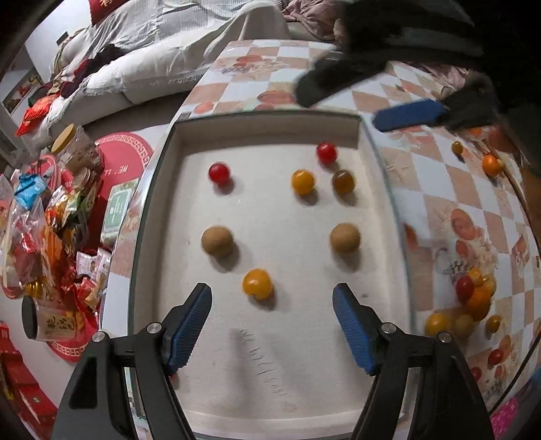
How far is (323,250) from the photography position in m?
0.167

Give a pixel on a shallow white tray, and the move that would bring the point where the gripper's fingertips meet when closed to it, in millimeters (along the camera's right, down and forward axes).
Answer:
(270, 127), offset (-2, -148, 76)

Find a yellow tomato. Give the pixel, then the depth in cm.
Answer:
[257, 283], 14.1 cm

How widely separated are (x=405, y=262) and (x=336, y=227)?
0.061 m

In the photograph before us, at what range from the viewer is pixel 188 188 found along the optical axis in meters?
0.194

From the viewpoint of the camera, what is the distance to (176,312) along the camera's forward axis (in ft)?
0.274

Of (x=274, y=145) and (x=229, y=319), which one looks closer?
(x=229, y=319)

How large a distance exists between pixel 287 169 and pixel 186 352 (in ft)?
0.579

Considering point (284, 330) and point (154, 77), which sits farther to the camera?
point (154, 77)

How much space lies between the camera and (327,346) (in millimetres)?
139

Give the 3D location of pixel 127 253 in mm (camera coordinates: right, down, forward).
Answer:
(-147, 23, 174)

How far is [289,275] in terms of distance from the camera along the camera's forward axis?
16.0cm

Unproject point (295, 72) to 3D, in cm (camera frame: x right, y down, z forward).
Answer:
(3.8, -27.2, 28.2)

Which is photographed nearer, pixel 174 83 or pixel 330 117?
pixel 330 117

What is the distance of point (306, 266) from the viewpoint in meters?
0.162

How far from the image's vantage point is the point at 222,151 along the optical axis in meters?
0.210

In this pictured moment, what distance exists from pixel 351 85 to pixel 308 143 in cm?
15.0

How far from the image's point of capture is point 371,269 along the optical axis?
161mm

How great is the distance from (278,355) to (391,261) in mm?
117

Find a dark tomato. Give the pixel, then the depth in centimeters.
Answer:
(342, 181), 17.2 centimeters
